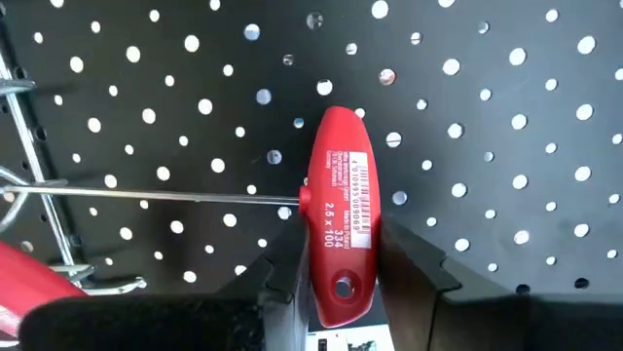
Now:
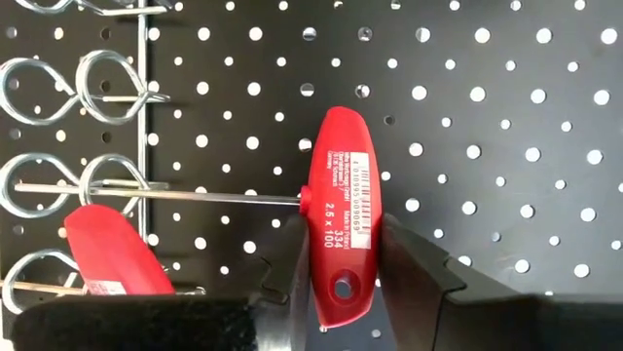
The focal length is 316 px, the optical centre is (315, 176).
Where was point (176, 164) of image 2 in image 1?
[76, 156]
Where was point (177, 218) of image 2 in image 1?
[94, 213]
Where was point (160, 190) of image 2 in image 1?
[67, 187]
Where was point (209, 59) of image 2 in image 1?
[73, 28]
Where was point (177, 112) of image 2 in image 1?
[57, 98]
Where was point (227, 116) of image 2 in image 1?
[113, 91]
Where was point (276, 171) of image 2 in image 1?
[184, 141]
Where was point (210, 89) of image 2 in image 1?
[85, 63]
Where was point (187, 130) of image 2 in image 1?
[74, 115]
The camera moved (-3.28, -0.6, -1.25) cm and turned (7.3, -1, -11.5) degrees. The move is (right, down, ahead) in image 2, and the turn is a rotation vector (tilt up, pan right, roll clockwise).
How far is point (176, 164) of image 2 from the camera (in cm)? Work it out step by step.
Match in image 1: (76, 156)
Lens distortion: small
Without the rotation = (76, 156) rotated by (-7.3, 1, 11.5) degrees = (91, 150)
Parallax in x = 91 − 176 = -85 px
Pixels from centre = 91 − 315 = -224 px
Depth = (focal length × move right − pixels from centre × move ahead) / parallax = (316 × (-3.28) − (-224) × (-1.25)) / (-85) = (-1036.48 − 280) / (-85) = -1316.48 / (-85) = 15.5 cm
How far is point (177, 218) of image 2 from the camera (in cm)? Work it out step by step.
Match in image 1: (94, 213)
Lens distortion: small
Without the rotation = (94, 213) rotated by (-7.3, 1, 11.5) degrees = (92, 209)
Parallax in x = 92 − 177 = -85 px
Pixels from centre = 92 − 315 = -223 px
Depth = (focal length × move right − pixels from centre × move ahead) / parallax = (316 × (-3.28) − (-223) × (-1.25)) / (-85) = (-1036.48 − 278.75) / (-85) = -1315.23 / (-85) = 15.5 cm
